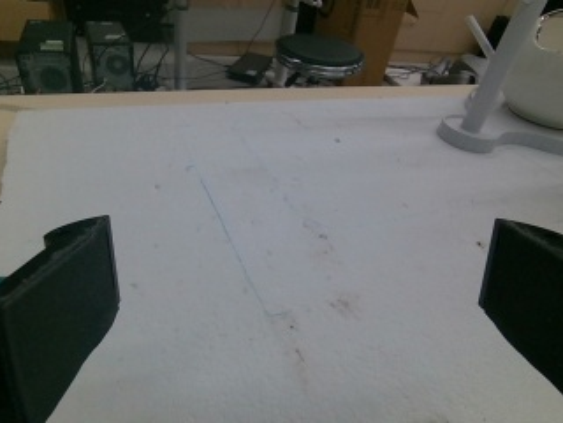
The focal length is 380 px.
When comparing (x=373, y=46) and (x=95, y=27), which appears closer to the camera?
(x=95, y=27)

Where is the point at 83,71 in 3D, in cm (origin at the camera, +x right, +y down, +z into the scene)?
(-80.5, -56.9, 150.1)

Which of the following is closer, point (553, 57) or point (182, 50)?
point (553, 57)

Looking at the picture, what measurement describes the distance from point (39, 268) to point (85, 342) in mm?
20

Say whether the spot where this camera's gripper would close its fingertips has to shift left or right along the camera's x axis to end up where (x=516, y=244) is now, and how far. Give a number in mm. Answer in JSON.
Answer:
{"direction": "right", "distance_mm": 46}

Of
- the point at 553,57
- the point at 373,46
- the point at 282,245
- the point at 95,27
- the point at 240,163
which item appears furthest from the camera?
the point at 373,46

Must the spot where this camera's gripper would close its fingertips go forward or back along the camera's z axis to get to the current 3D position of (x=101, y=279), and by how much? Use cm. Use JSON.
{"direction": "back", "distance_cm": 3.5}

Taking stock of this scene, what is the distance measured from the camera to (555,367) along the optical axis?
0.073 metres

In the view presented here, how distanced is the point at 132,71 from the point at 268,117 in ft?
4.422

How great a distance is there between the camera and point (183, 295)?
0.202m

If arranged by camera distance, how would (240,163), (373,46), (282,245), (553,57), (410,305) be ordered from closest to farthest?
1. (410,305)
2. (282,245)
3. (240,163)
4. (553,57)
5. (373,46)

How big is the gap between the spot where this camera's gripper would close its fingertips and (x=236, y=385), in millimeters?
91

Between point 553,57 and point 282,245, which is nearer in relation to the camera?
point 282,245

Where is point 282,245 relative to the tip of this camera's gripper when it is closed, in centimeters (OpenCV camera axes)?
(-0.3, 1.4, 13.1)

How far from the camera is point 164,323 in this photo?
0.611 ft

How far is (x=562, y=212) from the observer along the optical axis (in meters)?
0.335

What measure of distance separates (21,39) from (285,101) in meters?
1.339

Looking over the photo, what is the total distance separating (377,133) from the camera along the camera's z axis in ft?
1.319

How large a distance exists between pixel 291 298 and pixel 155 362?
0.256 feet

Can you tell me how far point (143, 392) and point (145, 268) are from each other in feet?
0.234

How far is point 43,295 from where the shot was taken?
6.0cm

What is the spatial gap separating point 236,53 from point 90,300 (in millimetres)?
2475

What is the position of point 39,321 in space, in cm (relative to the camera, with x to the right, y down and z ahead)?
(-3.9, 1.8, 5.8)

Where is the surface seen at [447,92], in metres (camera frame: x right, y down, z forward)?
(0.234, -0.168, 0.552)

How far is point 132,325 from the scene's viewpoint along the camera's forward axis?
183mm

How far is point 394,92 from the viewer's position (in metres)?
0.536

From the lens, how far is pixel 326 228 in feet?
0.872
